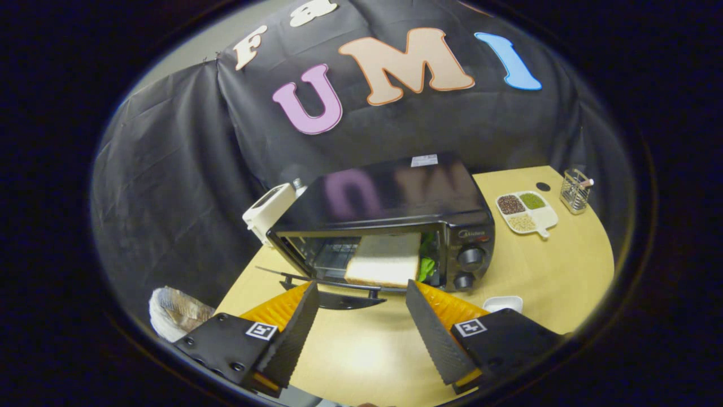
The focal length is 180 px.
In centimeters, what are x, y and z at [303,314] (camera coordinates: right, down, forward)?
(-4.0, 7.5, 9.6)

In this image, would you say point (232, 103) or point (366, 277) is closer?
point (366, 277)

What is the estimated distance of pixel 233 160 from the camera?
0.725 metres

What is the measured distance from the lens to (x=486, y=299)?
0.236m

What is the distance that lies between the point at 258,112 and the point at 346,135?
469 mm

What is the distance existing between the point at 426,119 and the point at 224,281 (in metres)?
1.153

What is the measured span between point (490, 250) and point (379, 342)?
0.251 m

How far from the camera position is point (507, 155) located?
1.609 ft

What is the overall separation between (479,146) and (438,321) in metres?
0.650

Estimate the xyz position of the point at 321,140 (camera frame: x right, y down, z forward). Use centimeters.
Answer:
(-18.2, -33.1, 69.3)

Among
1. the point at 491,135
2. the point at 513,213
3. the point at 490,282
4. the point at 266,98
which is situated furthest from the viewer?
the point at 266,98

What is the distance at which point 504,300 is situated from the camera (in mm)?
199

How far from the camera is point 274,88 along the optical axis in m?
0.542

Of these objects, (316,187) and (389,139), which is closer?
(316,187)

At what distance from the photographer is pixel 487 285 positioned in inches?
10.13

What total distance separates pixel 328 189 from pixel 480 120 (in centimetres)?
54.1

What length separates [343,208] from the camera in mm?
274

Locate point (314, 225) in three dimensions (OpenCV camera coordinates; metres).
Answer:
(-0.075, 0.025, 0.261)

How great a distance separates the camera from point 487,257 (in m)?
0.184

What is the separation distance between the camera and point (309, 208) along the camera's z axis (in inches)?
12.39

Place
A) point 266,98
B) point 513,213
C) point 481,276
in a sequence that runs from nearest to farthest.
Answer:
point 481,276 < point 513,213 < point 266,98

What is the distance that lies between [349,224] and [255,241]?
82.8cm

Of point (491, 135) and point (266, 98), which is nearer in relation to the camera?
point (491, 135)
